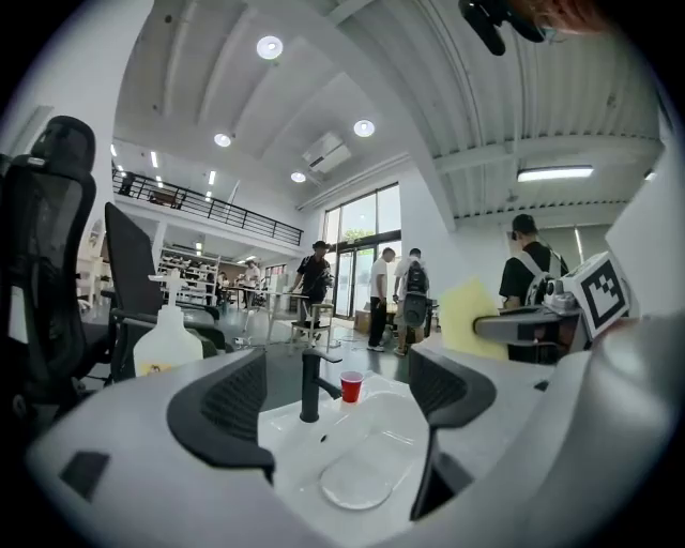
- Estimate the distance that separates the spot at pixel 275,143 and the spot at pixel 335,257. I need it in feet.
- The spot at pixel 335,257 lies at a distance from the spot at pixel 275,143 of about 14.9 feet.
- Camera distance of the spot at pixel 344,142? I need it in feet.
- Along the camera's viewing axis, the spot at pixel 344,142 is 13.3 feet out.
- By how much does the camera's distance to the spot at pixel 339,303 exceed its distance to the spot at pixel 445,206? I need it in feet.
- Relative to the camera, the spot at pixel 339,303 is deeper than the spot at pixel 445,206 by 10.5 feet.
